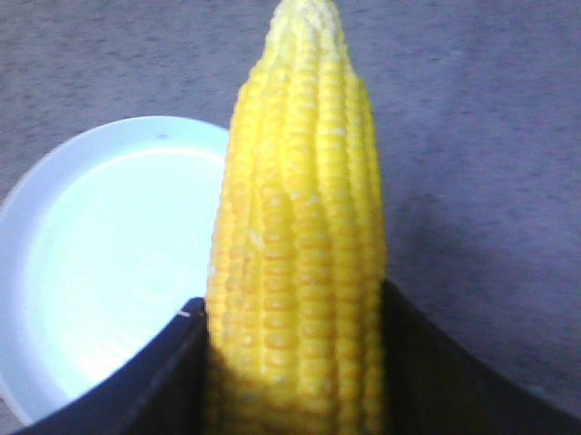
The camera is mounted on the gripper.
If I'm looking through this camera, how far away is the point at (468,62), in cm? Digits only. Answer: 27.5
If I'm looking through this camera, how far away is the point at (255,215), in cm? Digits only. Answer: 9.8
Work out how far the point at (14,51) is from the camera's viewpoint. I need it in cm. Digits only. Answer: 30.8
